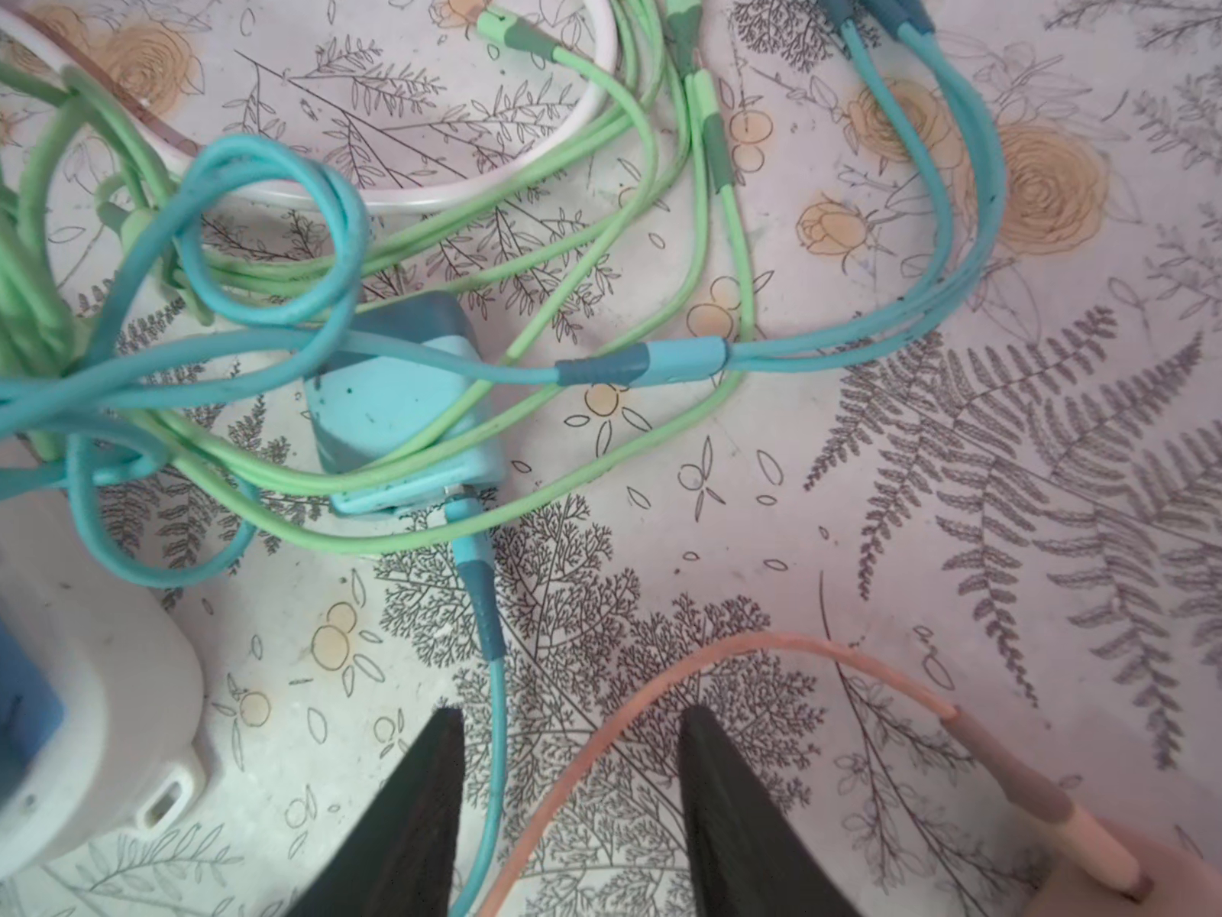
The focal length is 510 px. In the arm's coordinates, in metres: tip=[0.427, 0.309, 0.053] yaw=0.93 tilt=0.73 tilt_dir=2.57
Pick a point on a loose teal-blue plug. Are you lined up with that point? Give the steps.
Loose teal-blue plug: at (402, 404)
Spot straight below the gripper: (582, 704)
Offset right in the image ≈ -0.041 m
Offset up in the image ≈ 0.065 m
Image right, in the arm's axes = (cos(yaw), sin(yaw)) = (cos(0.93), sin(0.93)) = (0.598, 0.802)
Image up, in the arm's axes = (-sin(yaw), cos(yaw)) = (-0.802, 0.598)
Move = offset right × image right + offset up × image up = -0.041 × (0.598, 0.802) + 0.065 × (-0.802, 0.598) = (-0.077, 0.006) m
Target = tip + move = (0.427, 0.309) + (-0.077, 0.006) = (0.350, 0.315) m
Distance to move = √((-0.077)² + 0.006²) = 0.077 m
Lined up (within 0.02 m)? 0.077 ≥ 0.02, so no
